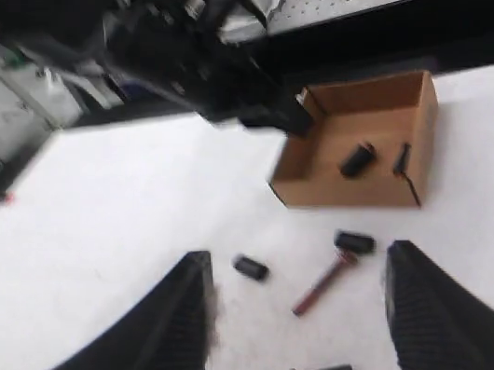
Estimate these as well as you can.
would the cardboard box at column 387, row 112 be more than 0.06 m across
Yes
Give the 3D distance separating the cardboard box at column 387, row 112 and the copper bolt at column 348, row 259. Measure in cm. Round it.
19 cm
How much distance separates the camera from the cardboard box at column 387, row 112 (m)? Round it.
0.53 m
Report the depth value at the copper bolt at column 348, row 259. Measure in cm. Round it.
41 cm
